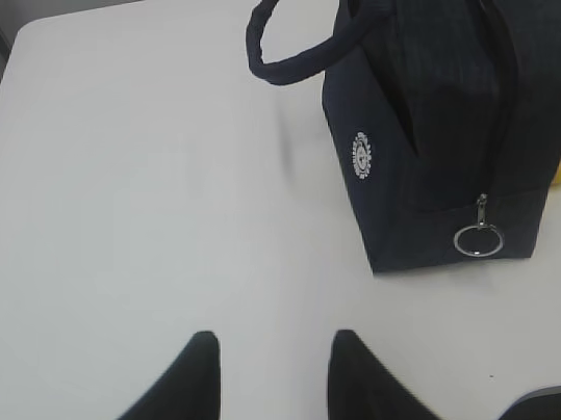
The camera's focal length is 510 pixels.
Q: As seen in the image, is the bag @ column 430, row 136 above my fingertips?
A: Yes.
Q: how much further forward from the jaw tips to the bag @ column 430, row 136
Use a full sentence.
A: Only counting the approach direction, the bag @ column 430, row 136 is forward of the fingertip plane by 196 millimeters.
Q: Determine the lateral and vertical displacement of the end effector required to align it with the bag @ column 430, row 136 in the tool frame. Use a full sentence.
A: The gripper is lined up with the bag @ column 430, row 136 once it moves 91 millimeters right and 22 millimeters up.
